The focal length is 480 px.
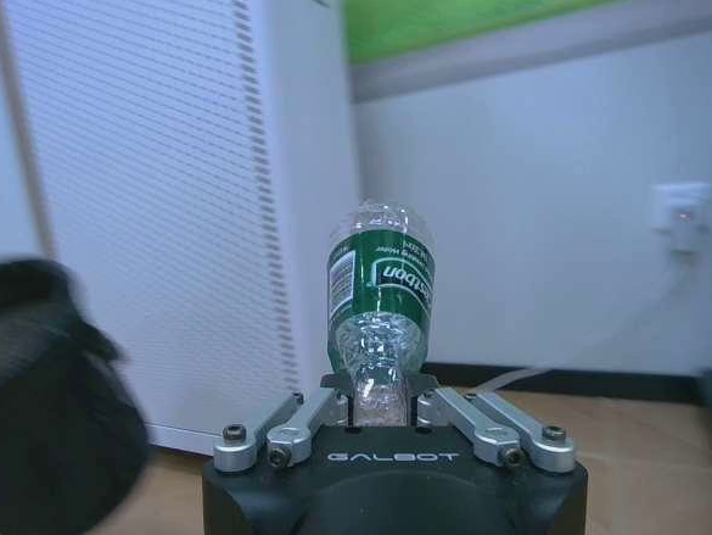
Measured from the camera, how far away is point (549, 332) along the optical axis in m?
1.033

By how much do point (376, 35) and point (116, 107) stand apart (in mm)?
588

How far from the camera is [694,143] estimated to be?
0.870 meters

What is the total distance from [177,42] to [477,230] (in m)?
0.690

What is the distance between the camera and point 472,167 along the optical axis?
1039 millimetres

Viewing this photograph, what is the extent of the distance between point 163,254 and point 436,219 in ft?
1.921

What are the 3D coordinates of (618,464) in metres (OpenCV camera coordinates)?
(0.438, 0.329, 0.783)

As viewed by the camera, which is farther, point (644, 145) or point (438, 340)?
point (438, 340)

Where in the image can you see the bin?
(46, 419)

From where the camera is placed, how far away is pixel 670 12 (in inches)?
33.49

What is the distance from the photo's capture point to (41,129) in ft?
2.792

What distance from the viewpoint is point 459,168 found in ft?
3.444

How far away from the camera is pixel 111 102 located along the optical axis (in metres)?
0.771

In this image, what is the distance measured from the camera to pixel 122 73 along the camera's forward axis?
29.52 inches

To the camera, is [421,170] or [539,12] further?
[421,170]

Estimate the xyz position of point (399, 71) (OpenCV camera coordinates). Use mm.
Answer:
(97, -436, 1062)

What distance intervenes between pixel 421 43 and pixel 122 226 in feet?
2.352

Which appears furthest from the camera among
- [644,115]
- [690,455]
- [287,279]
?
[644,115]
